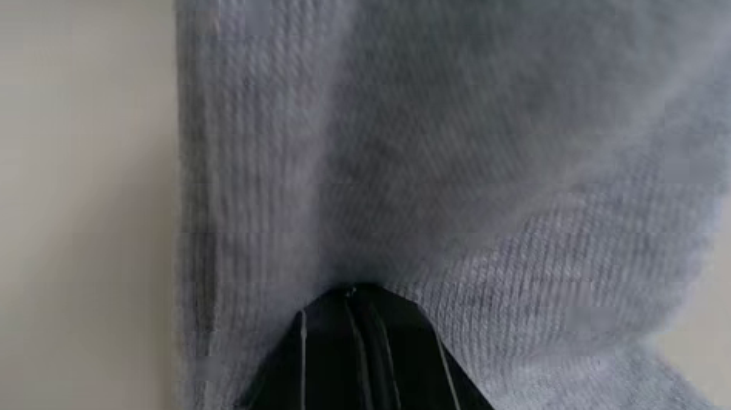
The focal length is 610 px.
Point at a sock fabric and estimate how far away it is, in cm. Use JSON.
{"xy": [443, 165], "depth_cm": 7.4}
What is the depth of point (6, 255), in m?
0.11
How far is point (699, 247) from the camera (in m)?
0.09
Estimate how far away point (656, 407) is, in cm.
9.4
